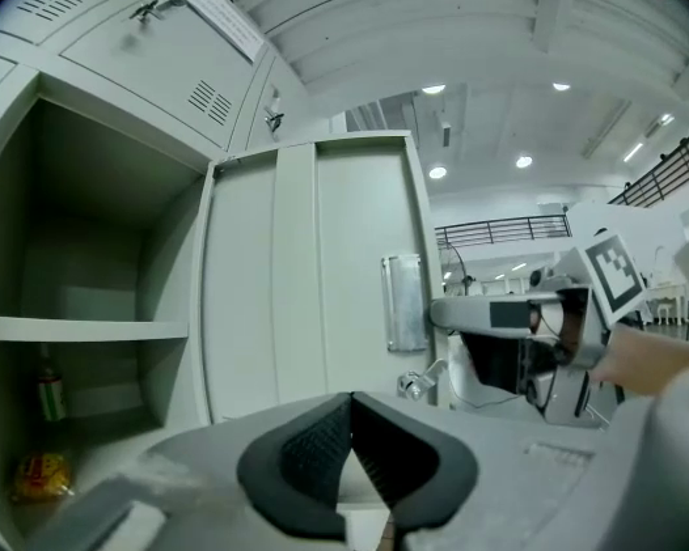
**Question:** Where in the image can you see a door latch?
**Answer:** column 415, row 382

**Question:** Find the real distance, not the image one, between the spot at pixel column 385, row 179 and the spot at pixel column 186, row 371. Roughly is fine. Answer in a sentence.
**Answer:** Measured in 3D, the distance from the spot at pixel column 385, row 179 to the spot at pixel column 186, row 371 is 35 centimeters.

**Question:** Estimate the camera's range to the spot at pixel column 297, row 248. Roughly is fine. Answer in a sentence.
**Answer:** The z-distance from the camera to the spot at pixel column 297, row 248 is 20 centimeters.

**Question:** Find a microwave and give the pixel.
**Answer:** I can't tell, because I don't see any microwave.

